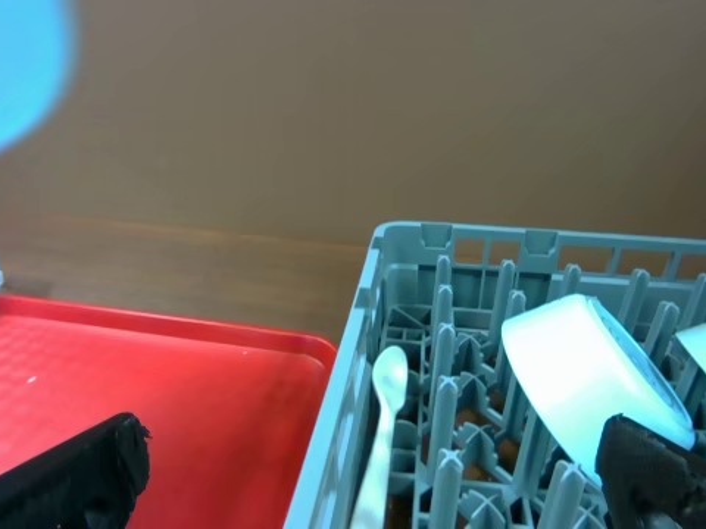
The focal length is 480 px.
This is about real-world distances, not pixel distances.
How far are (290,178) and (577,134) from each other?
1.166 feet

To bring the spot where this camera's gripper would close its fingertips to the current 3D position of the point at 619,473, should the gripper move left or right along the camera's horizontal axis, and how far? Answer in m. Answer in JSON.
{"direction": "right", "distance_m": 0.045}

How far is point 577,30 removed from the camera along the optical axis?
1.614 ft

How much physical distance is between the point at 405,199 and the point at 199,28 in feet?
1.065

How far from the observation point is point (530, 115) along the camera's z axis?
53.7 cm

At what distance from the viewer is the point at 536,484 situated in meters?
0.265

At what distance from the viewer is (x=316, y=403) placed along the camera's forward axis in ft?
1.207

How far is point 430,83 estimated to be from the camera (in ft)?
1.795

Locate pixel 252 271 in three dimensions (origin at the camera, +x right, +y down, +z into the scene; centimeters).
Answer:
(-12.0, 0.8, 57.9)

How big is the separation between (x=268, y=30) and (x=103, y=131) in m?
0.281

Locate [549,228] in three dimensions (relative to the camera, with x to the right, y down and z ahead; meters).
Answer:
(0.246, -0.045, 0.586)

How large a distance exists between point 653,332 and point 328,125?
42.1 centimetres

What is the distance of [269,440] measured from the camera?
33.4 cm

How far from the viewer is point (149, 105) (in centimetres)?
63.6

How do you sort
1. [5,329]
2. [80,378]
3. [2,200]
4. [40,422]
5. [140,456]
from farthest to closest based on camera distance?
1. [2,200]
2. [5,329]
3. [80,378]
4. [40,422]
5. [140,456]

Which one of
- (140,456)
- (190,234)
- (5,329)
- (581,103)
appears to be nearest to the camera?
(140,456)

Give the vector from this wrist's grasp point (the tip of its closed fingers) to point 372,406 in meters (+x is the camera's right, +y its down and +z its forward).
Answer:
(0.009, 0.057, 0.212)

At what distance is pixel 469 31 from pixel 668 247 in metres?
0.304

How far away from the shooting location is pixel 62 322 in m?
0.468

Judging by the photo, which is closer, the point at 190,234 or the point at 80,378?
the point at 80,378

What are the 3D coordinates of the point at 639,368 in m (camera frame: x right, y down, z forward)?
(0.149, 0.054, 0.241)

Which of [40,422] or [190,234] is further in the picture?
[190,234]

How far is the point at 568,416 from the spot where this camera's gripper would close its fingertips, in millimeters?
172

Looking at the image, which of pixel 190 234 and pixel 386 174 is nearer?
pixel 386 174

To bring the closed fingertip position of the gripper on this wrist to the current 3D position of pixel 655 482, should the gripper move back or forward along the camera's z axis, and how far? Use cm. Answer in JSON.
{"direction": "back", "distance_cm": 2.0}

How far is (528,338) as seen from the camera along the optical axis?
0.859ft

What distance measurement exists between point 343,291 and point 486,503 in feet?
1.030
